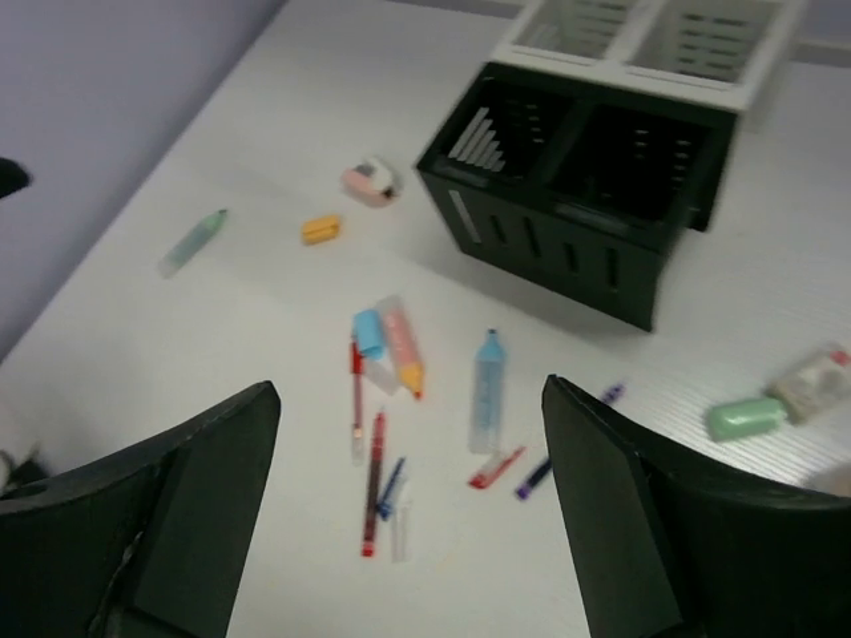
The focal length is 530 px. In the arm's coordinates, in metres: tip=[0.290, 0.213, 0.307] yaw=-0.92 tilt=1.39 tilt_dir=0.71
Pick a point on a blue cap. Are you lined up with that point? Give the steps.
Blue cap: at (367, 322)
Where the gripper would land if lowered vertically: (547, 523)
Offset right in the image ≈ -0.140 m
Offset up in the image ≈ 0.181 m
Image right, in the arm's axes = (cos(yaw), sin(yaw)) = (cos(-0.92), sin(-0.92)) = (0.606, -0.796)
Image up, in the arm's axes = (-sin(yaw), cos(yaw)) = (0.796, 0.606)
Move = offset right × image right + offset up × image up = -0.140 × (0.606, -0.796) + 0.181 × (0.796, 0.606) = (0.059, 0.221) m
Goal = tip + move = (0.290, 0.213) + (0.059, 0.221) = (0.349, 0.434) m
Distance to move = √(0.059² + 0.221²) = 0.229 m
Lined up (within 0.02 m)? 0.229 ≥ 0.02, so no
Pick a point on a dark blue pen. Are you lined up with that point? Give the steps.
Dark blue pen: at (616, 391)
Where the gripper would land if lowered vertically: (547, 523)
Offset right in the image ≈ 0.065 m
Offset up in the image ≈ 0.092 m
Image right, in the arm's axes = (cos(yaw), sin(yaw)) = (cos(-0.92), sin(-0.92)) = (0.606, -0.796)
Image up, in the arm's axes = (-sin(yaw), cos(yaw)) = (0.796, 0.606)
Move = offset right × image right + offset up × image up = 0.065 × (0.606, -0.796) + 0.092 × (0.796, 0.606) = (0.113, 0.004) m
Goal = tip + move = (0.290, 0.213) + (0.113, 0.004) = (0.403, 0.217) m
Distance to move = √(0.113² + 0.004²) = 0.113 m
Lined up (within 0.02 m)? 0.113 ≥ 0.02, so no
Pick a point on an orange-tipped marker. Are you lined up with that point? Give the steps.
Orange-tipped marker: at (400, 339)
Where the gripper would land if lowered vertically: (547, 523)
Offset right in the image ≈ -0.109 m
Offset up in the image ≈ 0.159 m
Image right, in the arm's axes = (cos(yaw), sin(yaw)) = (cos(-0.92), sin(-0.92)) = (0.606, -0.796)
Image up, in the arm's axes = (-sin(yaw), cos(yaw)) = (0.796, 0.606)
Move = offset right × image right + offset up × image up = -0.109 × (0.606, -0.796) + 0.159 × (0.796, 0.606) = (0.061, 0.183) m
Goal = tip + move = (0.290, 0.213) + (0.061, 0.183) = (0.351, 0.396) m
Distance to move = √(0.061² + 0.183²) = 0.193 m
Lined up (within 0.02 m)? 0.193 ≥ 0.02, so no
